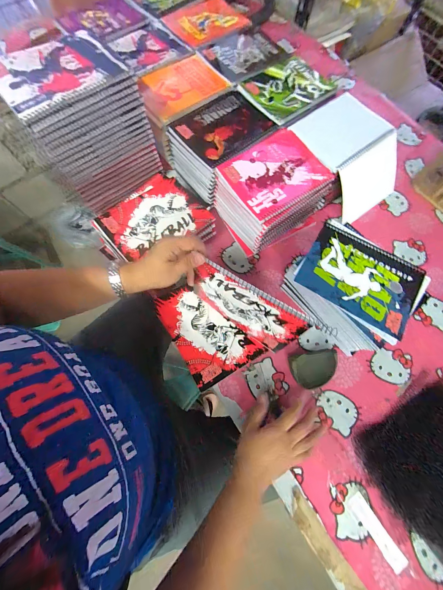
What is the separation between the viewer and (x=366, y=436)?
43.0cm

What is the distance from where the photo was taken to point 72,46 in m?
0.410

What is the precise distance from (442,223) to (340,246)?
0.375 m

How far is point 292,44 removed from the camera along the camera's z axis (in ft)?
2.545

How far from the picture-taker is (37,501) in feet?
0.550

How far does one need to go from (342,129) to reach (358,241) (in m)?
0.275

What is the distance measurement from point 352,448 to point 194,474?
28.8 cm

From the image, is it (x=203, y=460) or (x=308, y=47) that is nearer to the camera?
(x=203, y=460)

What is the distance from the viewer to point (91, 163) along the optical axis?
475mm

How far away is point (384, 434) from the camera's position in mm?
424

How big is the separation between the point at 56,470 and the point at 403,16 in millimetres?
1922

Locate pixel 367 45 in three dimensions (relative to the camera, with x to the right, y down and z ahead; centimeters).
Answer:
(69.8, -119.4, 111.1)

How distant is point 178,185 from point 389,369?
592 millimetres

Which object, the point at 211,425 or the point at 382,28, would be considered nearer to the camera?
the point at 211,425

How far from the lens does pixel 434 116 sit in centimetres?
120.9

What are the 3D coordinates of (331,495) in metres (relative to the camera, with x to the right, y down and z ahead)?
(0.190, 0.347, 0.403)

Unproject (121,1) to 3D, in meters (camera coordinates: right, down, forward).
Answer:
(-0.281, -0.820, 0.649)

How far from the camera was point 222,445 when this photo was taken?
0.448 metres

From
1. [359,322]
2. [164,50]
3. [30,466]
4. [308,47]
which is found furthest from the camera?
[308,47]

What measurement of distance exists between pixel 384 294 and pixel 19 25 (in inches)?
52.41

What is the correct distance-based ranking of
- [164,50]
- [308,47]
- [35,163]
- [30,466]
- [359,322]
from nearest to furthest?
[30,466] < [359,322] < [164,50] < [308,47] < [35,163]

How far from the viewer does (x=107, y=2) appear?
65.5 cm

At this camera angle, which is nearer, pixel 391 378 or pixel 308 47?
pixel 391 378
